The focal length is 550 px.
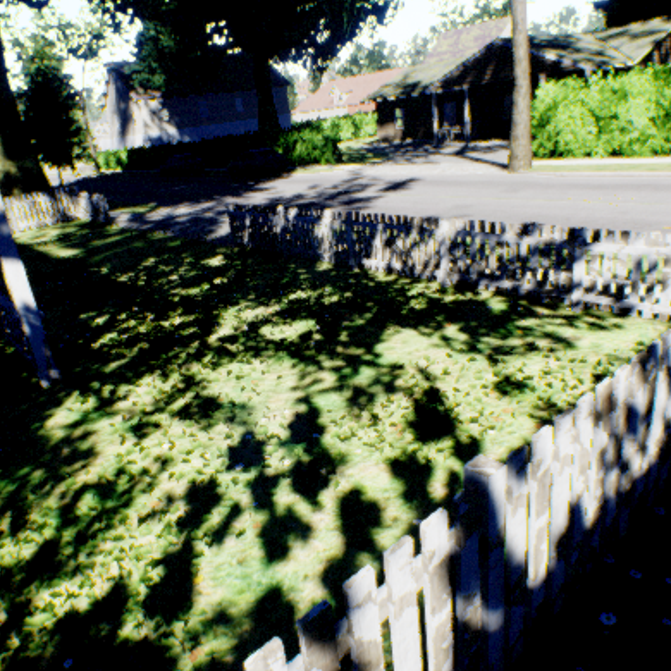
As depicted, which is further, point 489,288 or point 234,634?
point 489,288

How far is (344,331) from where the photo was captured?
9152 millimetres

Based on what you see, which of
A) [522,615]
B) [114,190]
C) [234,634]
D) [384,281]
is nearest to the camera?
[522,615]

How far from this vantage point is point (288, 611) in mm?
4127

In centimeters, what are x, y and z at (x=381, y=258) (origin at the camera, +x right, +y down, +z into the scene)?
(94, -164, 1177)

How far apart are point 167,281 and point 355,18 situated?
46466 millimetres

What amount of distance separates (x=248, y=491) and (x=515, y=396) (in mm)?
3323

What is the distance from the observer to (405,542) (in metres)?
2.46

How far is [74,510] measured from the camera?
544cm

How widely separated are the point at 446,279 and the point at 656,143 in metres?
16.4

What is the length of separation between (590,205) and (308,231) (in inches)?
322

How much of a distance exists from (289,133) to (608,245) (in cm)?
3341

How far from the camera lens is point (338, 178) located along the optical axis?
28.8m

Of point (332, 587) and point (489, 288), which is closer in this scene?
point (332, 587)

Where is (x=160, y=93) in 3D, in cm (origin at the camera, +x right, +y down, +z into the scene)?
(-1945, -2684, 5948)

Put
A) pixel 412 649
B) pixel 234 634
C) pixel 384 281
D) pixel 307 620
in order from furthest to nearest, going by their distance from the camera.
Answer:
pixel 384 281, pixel 234 634, pixel 412 649, pixel 307 620

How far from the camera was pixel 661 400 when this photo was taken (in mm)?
4339

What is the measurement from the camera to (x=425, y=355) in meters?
7.81

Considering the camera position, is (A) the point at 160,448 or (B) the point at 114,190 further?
(B) the point at 114,190

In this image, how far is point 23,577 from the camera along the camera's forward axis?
14.9 ft

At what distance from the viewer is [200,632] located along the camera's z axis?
13.2ft

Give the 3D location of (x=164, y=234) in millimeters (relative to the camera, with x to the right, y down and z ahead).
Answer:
(-6223, -3653, 19462)

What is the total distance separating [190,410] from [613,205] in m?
13.3
